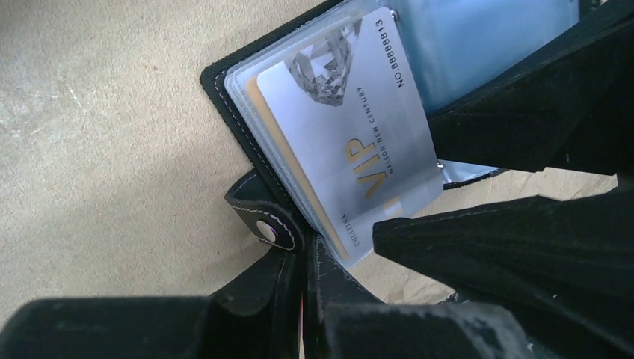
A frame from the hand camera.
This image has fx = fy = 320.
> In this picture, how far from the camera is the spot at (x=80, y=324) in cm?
approx. 3.1 cm
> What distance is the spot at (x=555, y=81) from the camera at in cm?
approx. 10.1 cm
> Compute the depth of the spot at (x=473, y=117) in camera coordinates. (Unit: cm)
approx. 12.2 cm
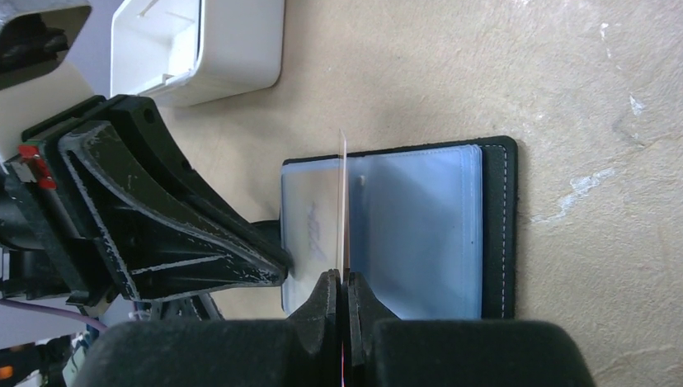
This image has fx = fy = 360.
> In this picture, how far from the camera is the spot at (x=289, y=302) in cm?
approx. 22.0 cm
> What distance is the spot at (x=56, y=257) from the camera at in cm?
approx. 17.1 cm
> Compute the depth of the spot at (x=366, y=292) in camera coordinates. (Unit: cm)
approx. 10.7 cm
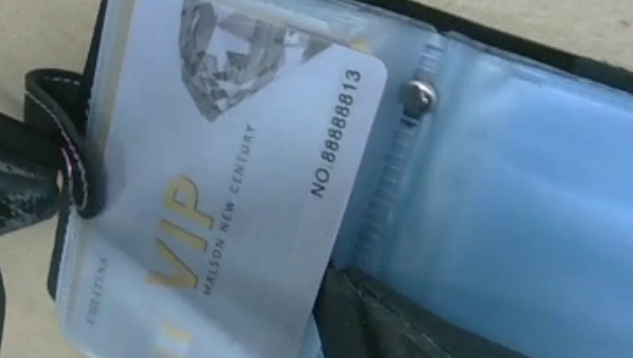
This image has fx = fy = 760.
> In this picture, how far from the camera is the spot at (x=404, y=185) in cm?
approx. 14.9 cm
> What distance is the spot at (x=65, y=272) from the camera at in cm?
approx. 17.6 cm
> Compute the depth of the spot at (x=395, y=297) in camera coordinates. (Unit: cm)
approx. 12.5 cm
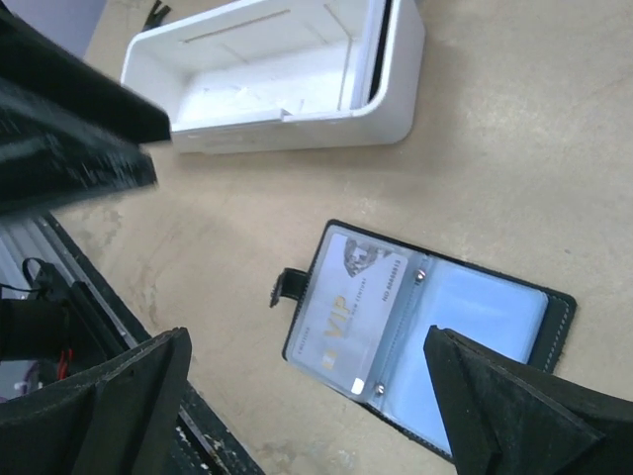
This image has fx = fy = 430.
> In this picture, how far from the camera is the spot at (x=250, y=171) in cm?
approx. 35.9 cm
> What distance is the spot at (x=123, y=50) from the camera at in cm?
approx. 52.5 cm
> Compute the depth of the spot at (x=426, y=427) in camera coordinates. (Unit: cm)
approx. 23.4 cm
